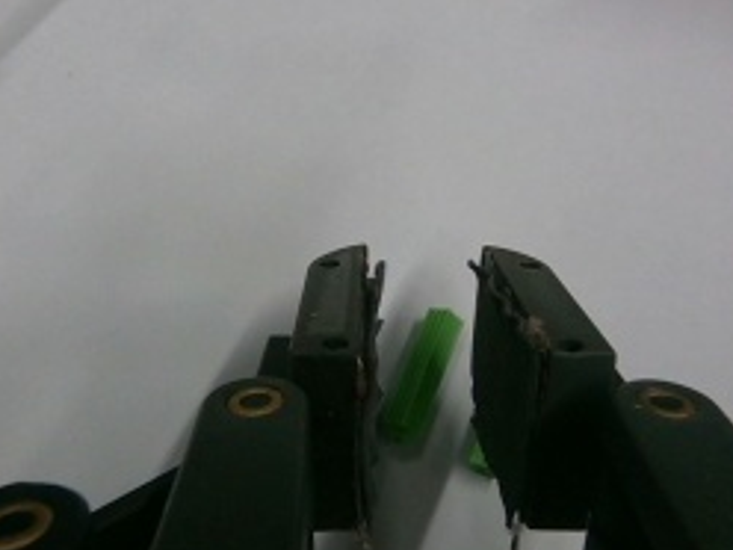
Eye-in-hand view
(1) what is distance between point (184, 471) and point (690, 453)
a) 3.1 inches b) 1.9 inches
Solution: b
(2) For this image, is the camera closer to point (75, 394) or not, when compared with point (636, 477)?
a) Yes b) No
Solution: b
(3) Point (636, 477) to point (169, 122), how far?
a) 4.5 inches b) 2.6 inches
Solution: a
